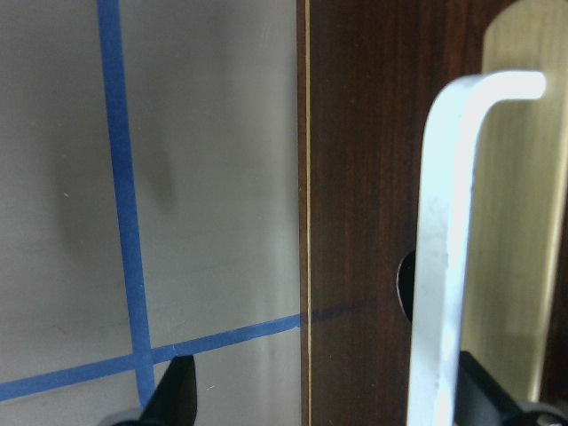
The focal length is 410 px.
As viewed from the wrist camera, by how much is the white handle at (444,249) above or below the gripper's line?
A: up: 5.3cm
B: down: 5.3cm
A: up: 5.3cm

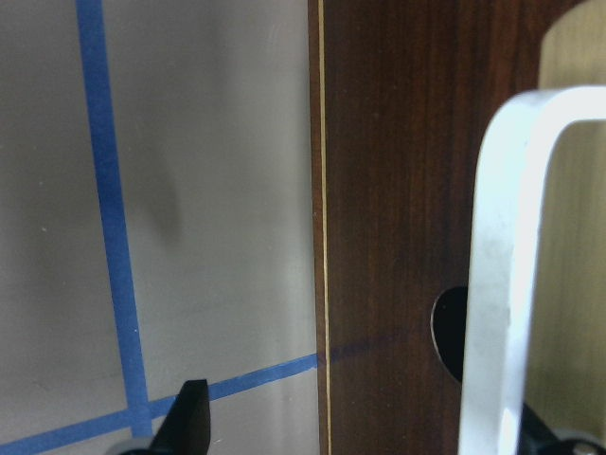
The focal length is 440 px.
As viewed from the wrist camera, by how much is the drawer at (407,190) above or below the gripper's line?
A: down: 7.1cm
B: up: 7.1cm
B: up: 7.1cm

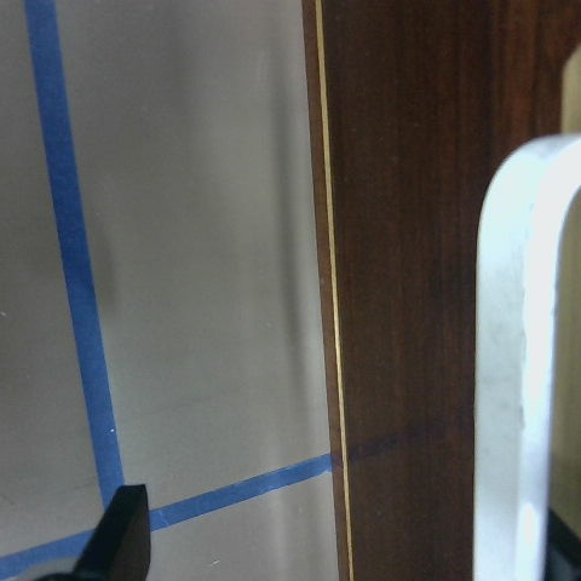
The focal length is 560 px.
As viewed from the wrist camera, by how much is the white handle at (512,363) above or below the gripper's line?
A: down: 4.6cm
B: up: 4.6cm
B: up: 4.6cm

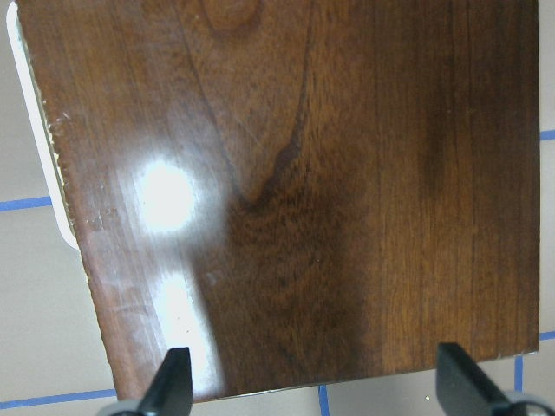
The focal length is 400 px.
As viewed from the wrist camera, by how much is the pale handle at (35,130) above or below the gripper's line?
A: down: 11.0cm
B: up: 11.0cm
B: up: 11.0cm

